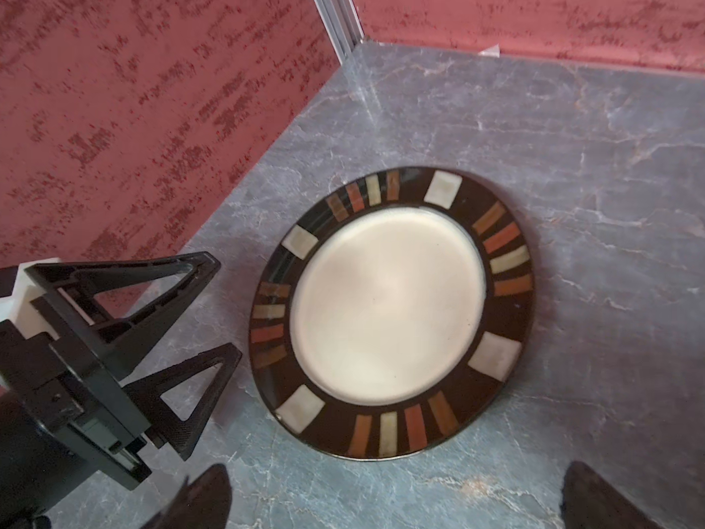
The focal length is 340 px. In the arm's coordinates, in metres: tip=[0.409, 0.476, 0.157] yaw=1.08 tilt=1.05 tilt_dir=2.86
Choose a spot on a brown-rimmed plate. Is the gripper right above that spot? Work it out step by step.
Brown-rimmed plate: at (392, 312)
Spot straight below the gripper: (464, 505)
Offset right in the image ≈ -0.038 m
Offset up in the image ≈ 0.114 m
Image right, in the arm's axes = (cos(yaw), sin(yaw)) = (cos(1.08), sin(1.08)) = (0.471, 0.882)
Image up, in the arm's axes = (-sin(yaw), cos(yaw)) = (-0.882, 0.471)
Move = offset right × image right + offset up × image up = -0.038 × (0.471, 0.882) + 0.114 × (-0.882, 0.471) = (-0.118, 0.020) m
Goal = tip + move = (0.409, 0.476) + (-0.118, 0.020) = (0.291, 0.496) m
Distance to move = √((-0.118)² + 0.020²) = 0.120 m
Lined up (within 0.02 m)? 0.120 ≥ 0.02, so no
